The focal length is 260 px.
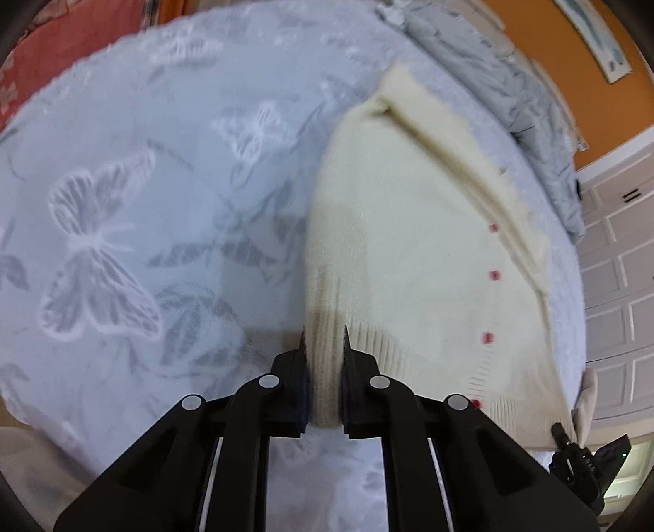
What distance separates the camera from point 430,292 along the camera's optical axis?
201mm

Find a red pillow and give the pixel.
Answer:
[56, 51]

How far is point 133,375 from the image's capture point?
0.102 m

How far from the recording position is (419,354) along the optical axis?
0.579 feet

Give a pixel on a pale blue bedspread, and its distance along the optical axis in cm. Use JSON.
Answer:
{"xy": [139, 183], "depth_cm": 13.2}

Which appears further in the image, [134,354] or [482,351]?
[482,351]

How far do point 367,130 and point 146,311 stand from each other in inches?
9.60

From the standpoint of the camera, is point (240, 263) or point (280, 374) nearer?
point (280, 374)

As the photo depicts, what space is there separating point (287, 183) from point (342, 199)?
4.5cm

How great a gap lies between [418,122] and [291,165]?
18.7cm

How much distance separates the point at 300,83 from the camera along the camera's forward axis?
0.241m

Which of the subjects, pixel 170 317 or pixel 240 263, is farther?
pixel 240 263

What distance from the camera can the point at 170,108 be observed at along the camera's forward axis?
157mm

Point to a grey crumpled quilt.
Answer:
(520,92)

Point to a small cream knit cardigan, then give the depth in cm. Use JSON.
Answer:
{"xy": [408, 254], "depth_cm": 20.1}

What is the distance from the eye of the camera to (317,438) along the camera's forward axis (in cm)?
13.8

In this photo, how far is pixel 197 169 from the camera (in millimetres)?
156

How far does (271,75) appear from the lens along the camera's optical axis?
8.82 inches

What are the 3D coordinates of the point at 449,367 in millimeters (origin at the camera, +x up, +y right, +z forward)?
(-86, 104, 187)

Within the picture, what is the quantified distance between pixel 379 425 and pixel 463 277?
0.206 m

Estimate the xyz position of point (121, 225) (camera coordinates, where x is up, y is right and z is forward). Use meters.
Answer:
(0.026, -0.128, 0.120)
